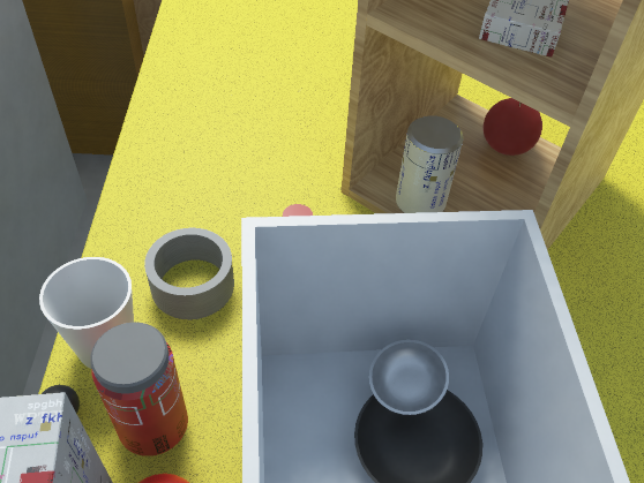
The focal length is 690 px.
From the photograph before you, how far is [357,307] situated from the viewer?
70.0 cm

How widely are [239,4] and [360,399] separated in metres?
0.77

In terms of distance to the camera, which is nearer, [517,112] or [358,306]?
[358,306]

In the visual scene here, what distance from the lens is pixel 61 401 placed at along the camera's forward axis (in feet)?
1.64

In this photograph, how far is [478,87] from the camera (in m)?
1.08

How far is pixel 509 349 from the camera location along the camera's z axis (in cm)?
65.9

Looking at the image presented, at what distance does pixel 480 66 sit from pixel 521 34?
0.05 meters

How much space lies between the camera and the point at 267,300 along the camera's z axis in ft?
2.23

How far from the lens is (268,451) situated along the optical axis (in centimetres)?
69.1

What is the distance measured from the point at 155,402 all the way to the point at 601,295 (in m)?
0.54

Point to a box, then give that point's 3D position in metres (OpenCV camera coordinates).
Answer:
[525,15], at (0.199, -0.221, 0.672)

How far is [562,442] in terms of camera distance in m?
0.54

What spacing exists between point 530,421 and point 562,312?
0.397 feet

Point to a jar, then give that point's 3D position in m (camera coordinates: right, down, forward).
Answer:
(140, 387), at (-0.152, 0.123, 0.583)

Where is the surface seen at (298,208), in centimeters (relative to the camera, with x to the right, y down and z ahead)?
(-2.3, -3.3, 68.4)

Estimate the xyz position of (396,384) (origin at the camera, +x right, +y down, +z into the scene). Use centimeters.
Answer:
(7.7, 14.8, 71.0)

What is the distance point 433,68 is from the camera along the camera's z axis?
92.3 cm

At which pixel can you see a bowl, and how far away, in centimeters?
(409, 377), 71.2 centimeters
